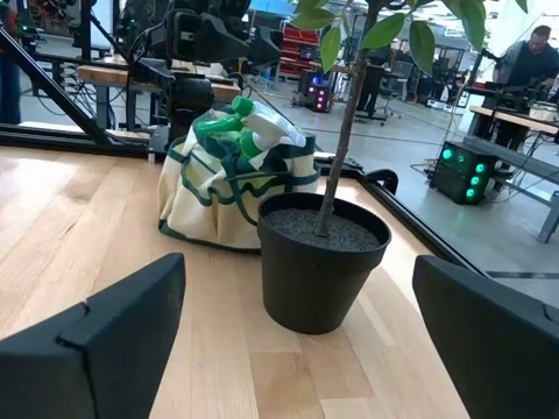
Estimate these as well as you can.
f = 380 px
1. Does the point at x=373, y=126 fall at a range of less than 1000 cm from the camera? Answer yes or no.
Yes
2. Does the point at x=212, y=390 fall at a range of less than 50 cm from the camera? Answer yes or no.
Yes
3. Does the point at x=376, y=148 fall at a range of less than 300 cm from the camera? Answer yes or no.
No
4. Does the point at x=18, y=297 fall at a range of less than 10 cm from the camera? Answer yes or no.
No
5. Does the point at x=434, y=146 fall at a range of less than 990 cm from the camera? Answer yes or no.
Yes
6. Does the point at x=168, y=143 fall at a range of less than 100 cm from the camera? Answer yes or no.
Yes
